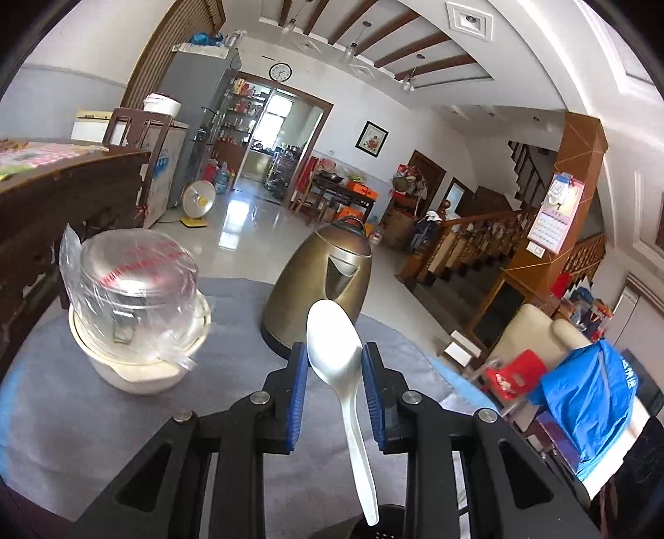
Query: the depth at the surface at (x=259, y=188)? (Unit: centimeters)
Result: ~422.1 centimeters
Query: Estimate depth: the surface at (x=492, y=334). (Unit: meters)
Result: ~1.987 meters
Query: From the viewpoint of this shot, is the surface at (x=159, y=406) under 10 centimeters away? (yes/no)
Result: No
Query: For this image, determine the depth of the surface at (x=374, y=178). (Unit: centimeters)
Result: ~450.7 centimeters
